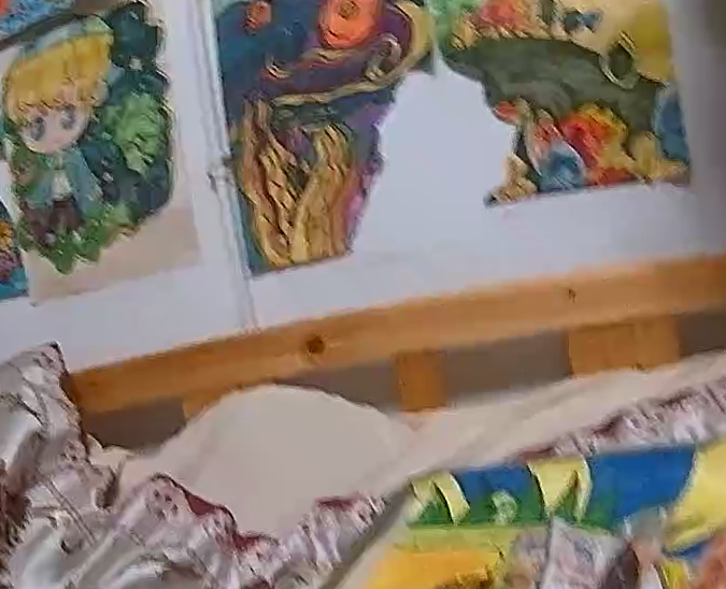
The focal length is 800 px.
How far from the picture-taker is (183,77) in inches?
37.51

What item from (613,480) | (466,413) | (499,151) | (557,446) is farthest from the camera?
(499,151)

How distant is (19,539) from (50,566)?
4.5cm

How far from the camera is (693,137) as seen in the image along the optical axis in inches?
33.53

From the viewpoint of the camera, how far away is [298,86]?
0.930m

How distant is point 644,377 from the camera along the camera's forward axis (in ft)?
2.537

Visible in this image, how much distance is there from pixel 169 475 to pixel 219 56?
0.493 metres

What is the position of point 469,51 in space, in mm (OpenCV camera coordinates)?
(113, -282, 890)

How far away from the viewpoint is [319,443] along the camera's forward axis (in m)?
0.822

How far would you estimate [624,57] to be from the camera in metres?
0.857

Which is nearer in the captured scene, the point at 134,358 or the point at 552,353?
the point at 552,353

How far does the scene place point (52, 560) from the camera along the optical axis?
70.6 centimetres

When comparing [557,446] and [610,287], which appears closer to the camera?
[557,446]

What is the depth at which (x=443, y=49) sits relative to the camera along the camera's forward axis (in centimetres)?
89.5

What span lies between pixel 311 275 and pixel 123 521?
14.50 inches

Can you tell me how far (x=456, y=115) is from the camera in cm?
90.1

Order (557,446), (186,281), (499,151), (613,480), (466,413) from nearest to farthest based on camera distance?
(613,480) → (557,446) → (466,413) → (499,151) → (186,281)

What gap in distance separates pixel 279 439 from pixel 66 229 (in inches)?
16.63

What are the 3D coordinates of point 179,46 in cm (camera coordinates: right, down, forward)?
(-23.0, -31.2, 95.0)

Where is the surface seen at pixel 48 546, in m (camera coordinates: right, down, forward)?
(-0.313, 0.229, 0.717)

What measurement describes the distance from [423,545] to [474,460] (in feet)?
0.370

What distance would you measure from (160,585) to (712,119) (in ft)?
2.466

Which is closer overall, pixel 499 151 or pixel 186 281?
pixel 499 151
